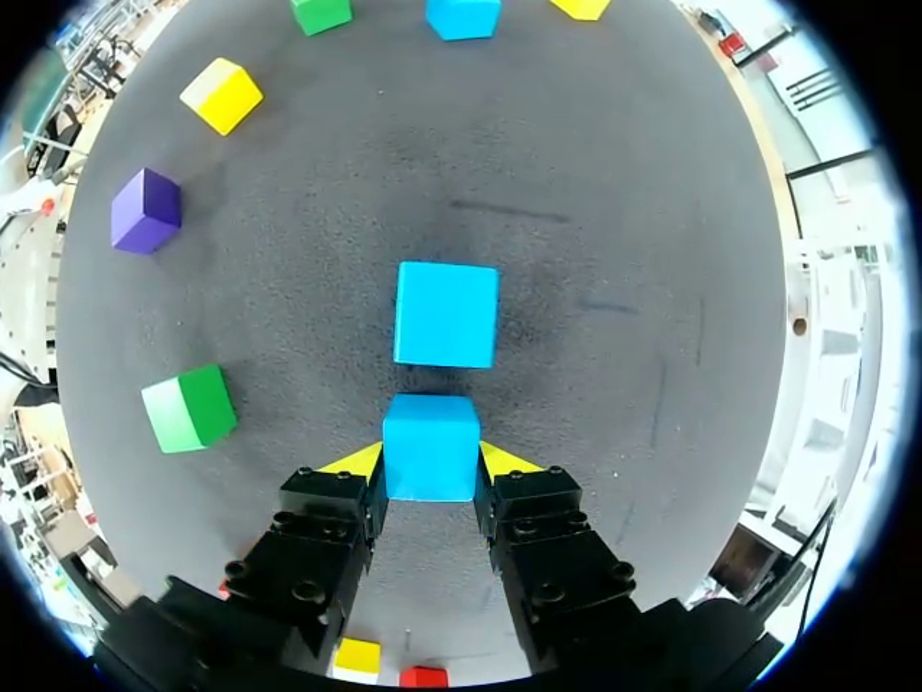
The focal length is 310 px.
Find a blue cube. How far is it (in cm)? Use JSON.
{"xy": [430, 428], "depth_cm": 8.5}
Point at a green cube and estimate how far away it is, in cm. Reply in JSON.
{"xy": [190, 411], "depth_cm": 8.5}
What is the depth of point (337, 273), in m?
0.11
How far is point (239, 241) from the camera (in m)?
0.11
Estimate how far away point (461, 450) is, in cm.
8.6
